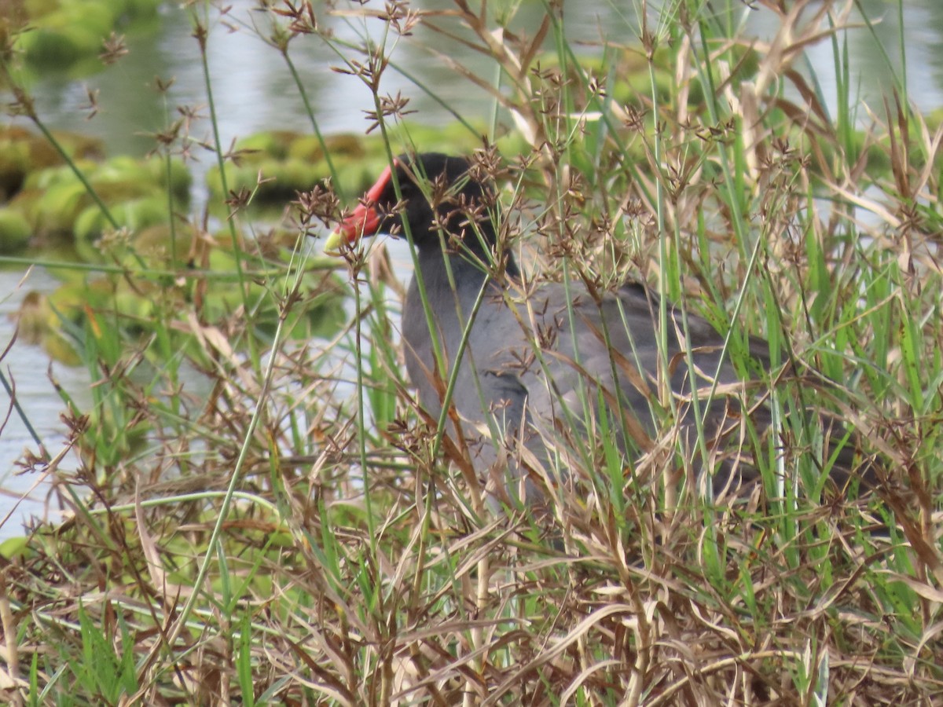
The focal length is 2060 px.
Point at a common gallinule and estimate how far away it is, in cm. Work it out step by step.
Pixel: (555, 349)
Opposite edges: (344, 221), (868, 481)
Span in the image = √((868 - 344)² + (481 - 221)²) = 585 px
True span ≈ 26.0 cm
Depth = focal length · true span / span in the image = 2060 · 26.0 / 585 = 91.6 cm
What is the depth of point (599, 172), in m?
1.062
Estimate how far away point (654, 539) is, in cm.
73.9
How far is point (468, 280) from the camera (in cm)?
109.3
